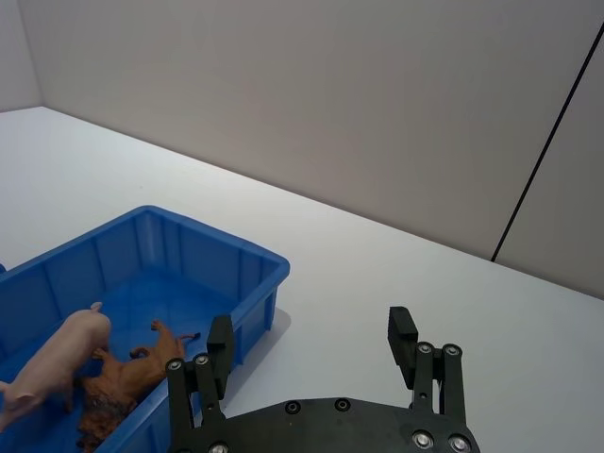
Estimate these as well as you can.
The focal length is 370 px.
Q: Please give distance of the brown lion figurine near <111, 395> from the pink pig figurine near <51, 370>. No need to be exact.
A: Going straight from the brown lion figurine near <111, 395> to the pink pig figurine near <51, 370> covers 4 centimeters.
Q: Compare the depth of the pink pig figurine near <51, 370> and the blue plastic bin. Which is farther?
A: Comparing the blue plastic bin and the pink pig figurine near <51, 370>, the more distant object is the blue plastic bin.
